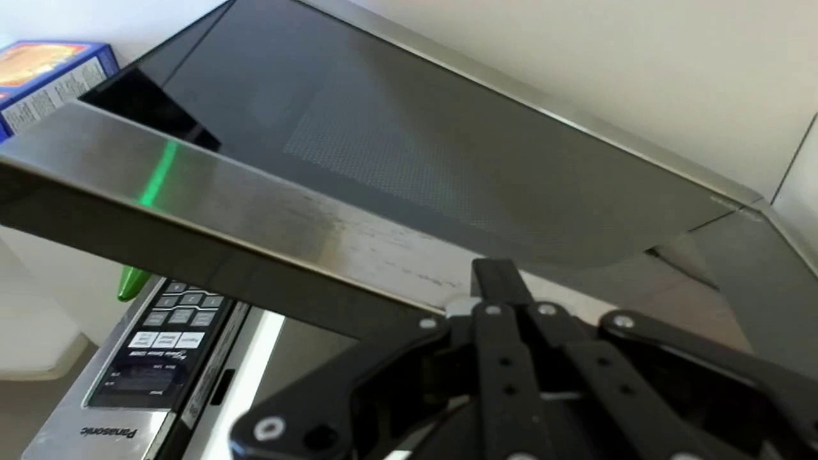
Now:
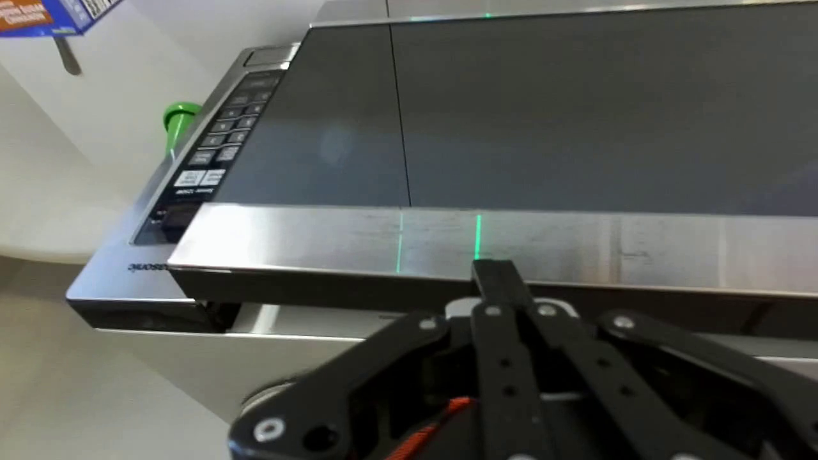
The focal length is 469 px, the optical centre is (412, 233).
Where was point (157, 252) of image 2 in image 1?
[110, 416]
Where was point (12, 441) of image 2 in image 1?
out of view
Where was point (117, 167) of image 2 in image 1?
[67, 291]
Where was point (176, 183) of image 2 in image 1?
[130, 344]
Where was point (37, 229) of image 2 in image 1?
out of view
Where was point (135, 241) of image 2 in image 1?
[89, 403]
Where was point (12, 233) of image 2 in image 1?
out of view
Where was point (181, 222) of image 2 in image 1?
[132, 385]
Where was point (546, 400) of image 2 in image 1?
on the gripper
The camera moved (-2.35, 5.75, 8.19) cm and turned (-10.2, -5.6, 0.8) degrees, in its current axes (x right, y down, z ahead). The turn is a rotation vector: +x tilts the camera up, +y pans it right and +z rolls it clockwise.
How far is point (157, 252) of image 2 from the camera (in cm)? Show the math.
In image 1: (110, 416)
Lens distortion: small
Without the rotation = (110, 416) rotated by (10.2, 5.6, -0.8) degrees = (186, 322)
Parallax in y = 322 - 252 = 70 px
Pixels from centre = 322 - 233 = 89 px
Depth = (focal length * move down - pixels from centre * move ahead) / parallax = (469 * 5.75 - 89 * 8.19) / 70 = (2696.75 - 728.91) / 70 = 1967.84 / 70 = 28.1 cm
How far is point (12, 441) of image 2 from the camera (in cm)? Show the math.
In image 1: out of view, so can't triangulate
Estimated depth ≈ 76.3 cm
